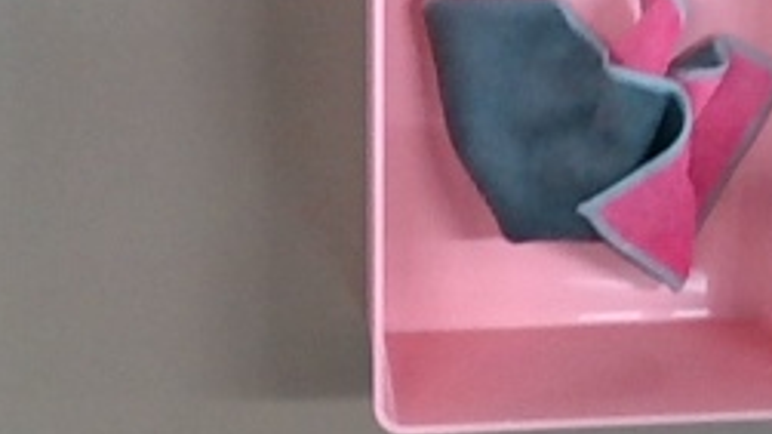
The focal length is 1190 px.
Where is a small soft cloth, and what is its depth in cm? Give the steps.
Location: (616, 143)
Endpoints: (430, 28), (728, 180)
Apparent size = √((728 - 430)² + (180 - 28)²) = 335 px
Real size ≈ 17.5 cm
Depth = focal length × real size / apparent size = 1190 × 17.5 / 335 = 62.2 cm
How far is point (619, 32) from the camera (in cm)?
61.0
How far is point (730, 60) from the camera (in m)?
0.60
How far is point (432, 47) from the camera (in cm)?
60.0
